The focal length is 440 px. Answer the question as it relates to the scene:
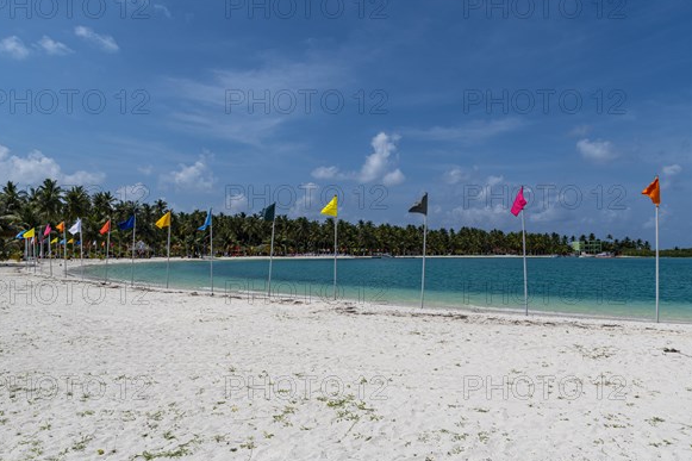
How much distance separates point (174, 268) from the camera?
2692 inches

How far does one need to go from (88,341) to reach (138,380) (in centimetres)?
463

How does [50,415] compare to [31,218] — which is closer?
[50,415]

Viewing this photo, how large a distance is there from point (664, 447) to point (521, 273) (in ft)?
219

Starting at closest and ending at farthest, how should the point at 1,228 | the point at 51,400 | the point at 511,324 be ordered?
1. the point at 51,400
2. the point at 511,324
3. the point at 1,228

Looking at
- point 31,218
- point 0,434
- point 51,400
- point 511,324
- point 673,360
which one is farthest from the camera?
point 31,218

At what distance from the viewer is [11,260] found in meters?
72.3

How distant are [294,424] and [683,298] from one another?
36.9 meters

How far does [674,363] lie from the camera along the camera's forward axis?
35.0 feet

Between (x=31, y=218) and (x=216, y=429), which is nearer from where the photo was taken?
(x=216, y=429)

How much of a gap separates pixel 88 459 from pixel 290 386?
11.9 ft

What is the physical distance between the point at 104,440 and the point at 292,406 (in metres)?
2.74

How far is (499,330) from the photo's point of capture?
14.9 metres

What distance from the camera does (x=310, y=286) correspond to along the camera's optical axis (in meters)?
37.8

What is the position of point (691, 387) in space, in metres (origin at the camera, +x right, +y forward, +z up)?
(6.97, 8.88, -3.18)

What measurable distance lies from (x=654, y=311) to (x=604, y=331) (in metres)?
11.7

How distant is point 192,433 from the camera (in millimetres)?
6118

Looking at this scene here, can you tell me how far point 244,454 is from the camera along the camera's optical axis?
554cm

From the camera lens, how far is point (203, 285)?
3605cm

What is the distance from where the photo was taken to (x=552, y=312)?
71.8 ft

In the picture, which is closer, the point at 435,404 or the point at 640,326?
the point at 435,404

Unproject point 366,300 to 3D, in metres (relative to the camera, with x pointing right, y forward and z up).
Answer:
(1.19, 25.70, -4.15)

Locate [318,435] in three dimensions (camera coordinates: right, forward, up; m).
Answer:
(-0.39, 6.16, -2.90)
